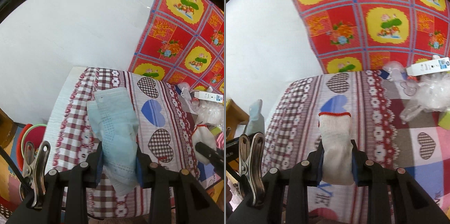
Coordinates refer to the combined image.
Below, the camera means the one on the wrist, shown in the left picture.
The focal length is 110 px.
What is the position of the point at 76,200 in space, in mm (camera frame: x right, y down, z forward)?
(-21, 49, 41)

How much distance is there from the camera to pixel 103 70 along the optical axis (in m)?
0.316

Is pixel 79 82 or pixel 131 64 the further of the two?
pixel 131 64

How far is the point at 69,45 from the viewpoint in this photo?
9.97 inches

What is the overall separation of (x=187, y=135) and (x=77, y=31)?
43.1cm

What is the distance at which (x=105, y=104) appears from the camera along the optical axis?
0.358 ft

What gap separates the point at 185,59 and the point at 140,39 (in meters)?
0.166

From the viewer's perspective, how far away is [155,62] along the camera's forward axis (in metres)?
0.290

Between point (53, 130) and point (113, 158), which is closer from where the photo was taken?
point (113, 158)

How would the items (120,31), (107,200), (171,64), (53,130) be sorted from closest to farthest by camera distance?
(107,200), (53,130), (120,31), (171,64)

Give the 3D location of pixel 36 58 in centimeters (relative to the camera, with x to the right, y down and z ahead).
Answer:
(-27.4, -19.5, 27.1)

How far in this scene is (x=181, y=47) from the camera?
221mm

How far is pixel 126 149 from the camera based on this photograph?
9.1 centimetres

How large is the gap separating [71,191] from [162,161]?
0.209 m

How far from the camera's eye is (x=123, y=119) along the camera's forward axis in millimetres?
105

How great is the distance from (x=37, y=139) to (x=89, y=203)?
1.786 ft

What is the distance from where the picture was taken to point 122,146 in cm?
9.2

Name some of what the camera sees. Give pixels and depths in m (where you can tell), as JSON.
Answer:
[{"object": "white wall", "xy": [53, 43], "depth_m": 0.237}, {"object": "crumpled clear plastic bag", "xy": [211, 113]}, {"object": "heart-print cloth", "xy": [158, 110], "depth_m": 0.271}, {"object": "white box", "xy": [208, 95]}, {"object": "light blue face mask", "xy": [116, 131], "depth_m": 0.099}]
